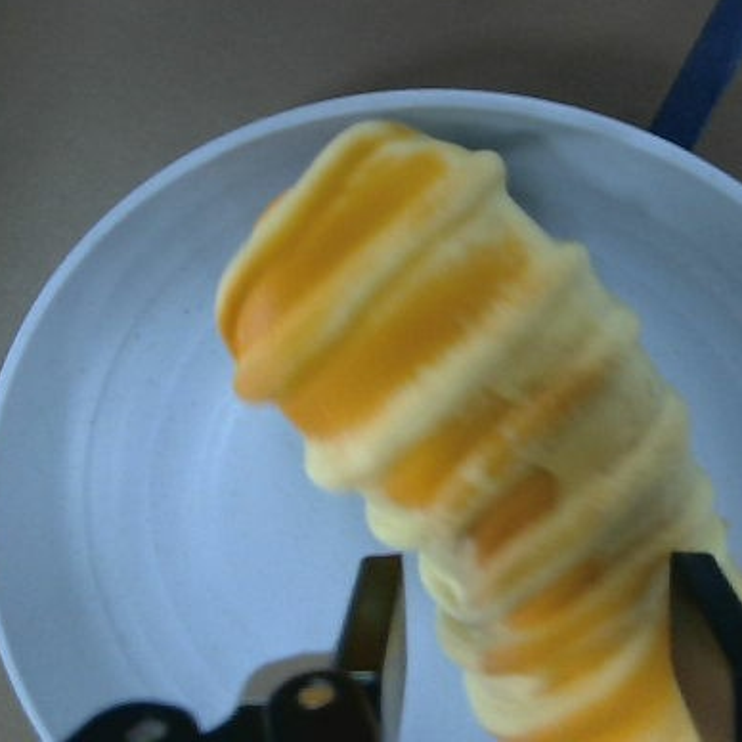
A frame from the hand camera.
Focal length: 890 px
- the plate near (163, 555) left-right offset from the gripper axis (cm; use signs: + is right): -8
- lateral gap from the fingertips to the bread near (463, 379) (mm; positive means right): -13
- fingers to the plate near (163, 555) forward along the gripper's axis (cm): 4
